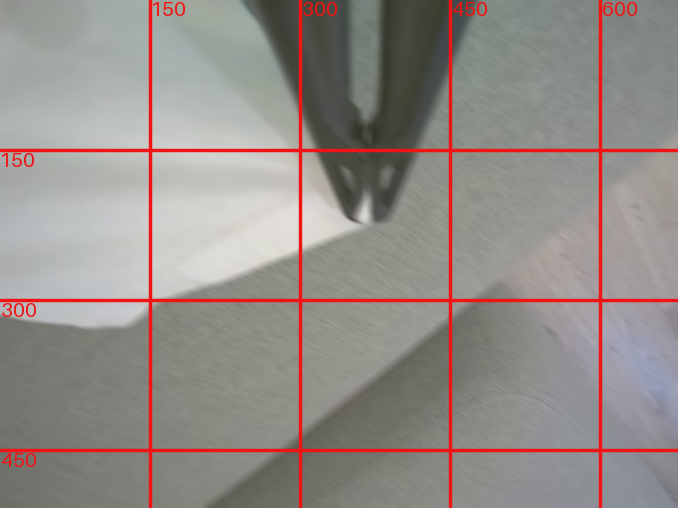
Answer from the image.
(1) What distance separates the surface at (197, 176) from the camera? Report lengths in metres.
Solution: 0.130 m
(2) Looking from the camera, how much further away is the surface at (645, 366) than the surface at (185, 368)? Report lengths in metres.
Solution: 0.642 m
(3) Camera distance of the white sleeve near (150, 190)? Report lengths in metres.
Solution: 0.130 m
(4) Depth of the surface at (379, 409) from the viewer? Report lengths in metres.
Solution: 0.315 m
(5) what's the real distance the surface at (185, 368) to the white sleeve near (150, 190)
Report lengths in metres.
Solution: 0.090 m
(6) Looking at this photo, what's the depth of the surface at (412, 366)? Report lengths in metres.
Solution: 0.311 m
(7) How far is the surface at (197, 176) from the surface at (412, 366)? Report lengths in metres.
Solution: 0.253 m
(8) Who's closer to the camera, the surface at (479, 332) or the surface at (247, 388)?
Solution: the surface at (247, 388)
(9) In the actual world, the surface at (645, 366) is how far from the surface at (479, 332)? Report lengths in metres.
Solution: 0.866 m
